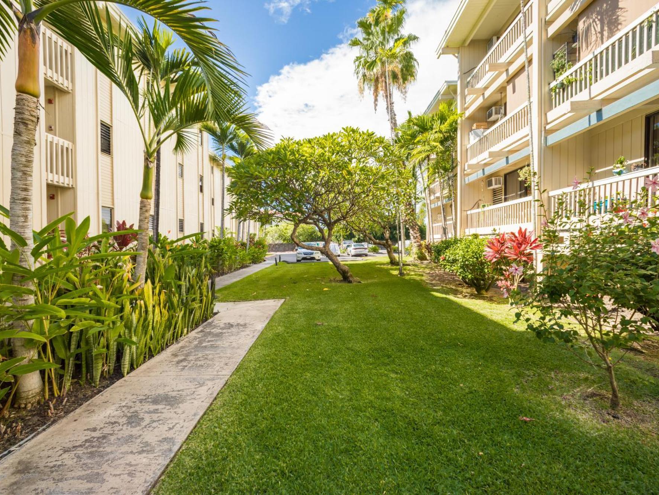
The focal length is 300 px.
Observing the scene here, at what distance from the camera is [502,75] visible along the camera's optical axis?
34.2 feet

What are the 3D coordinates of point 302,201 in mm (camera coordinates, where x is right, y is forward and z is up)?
(-802, 8790, 1372)

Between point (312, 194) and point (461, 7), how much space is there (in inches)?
354

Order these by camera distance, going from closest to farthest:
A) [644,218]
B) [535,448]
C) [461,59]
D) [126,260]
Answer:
[535,448], [644,218], [126,260], [461,59]

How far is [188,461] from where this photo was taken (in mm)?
2001

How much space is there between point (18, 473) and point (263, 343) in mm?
2650

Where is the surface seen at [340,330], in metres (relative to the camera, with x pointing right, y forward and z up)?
(0.19, 4.90, -1.38)

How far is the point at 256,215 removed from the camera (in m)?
9.19

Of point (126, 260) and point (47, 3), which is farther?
point (126, 260)

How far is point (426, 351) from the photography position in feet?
12.9

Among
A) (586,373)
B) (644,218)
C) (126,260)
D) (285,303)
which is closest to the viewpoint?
(644,218)

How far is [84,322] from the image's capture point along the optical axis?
8.03ft

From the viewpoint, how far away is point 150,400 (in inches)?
110

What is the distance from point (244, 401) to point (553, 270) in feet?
10.0

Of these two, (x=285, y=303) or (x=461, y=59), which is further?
(x=461, y=59)

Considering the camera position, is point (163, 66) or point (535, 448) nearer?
point (535, 448)

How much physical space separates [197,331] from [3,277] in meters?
3.02

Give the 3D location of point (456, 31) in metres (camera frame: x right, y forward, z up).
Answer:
(5.14, 11.91, 8.73)

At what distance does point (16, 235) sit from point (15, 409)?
1497 mm

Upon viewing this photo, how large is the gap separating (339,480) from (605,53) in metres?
9.23

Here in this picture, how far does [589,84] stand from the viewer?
21.8 feet

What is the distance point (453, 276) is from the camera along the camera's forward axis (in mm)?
11256

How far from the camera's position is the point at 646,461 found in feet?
6.44
